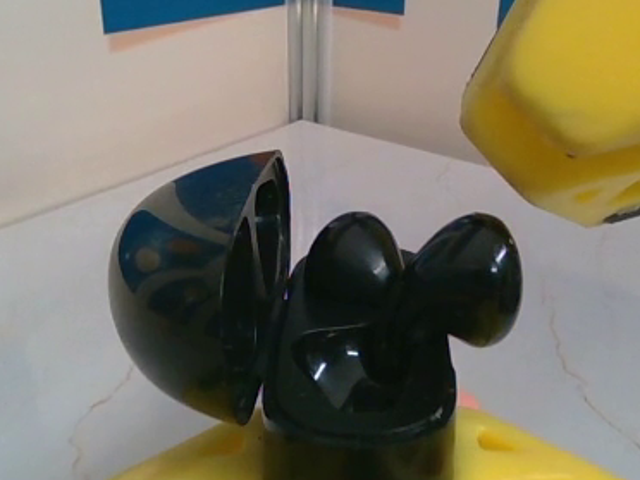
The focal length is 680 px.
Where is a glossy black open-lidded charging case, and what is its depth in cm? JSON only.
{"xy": [341, 336], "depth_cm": 7.8}
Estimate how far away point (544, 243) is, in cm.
52.9
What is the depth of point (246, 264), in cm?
7.0
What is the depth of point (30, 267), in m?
0.473
